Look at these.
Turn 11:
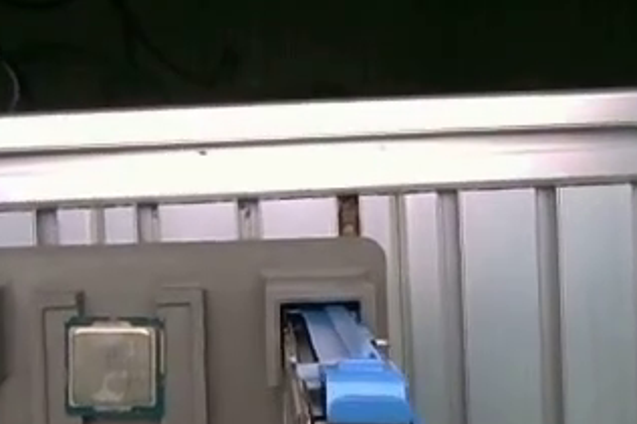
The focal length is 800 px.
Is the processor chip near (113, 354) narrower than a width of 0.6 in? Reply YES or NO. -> NO
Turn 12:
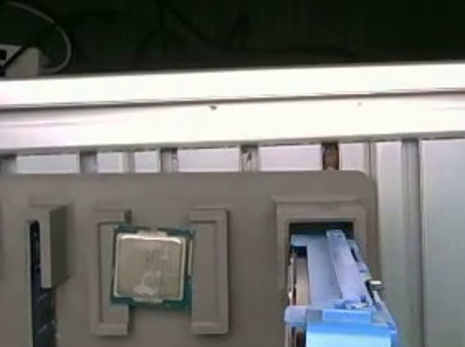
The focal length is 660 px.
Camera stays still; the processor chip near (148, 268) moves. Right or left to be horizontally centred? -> right
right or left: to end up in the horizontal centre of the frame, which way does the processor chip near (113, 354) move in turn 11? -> right
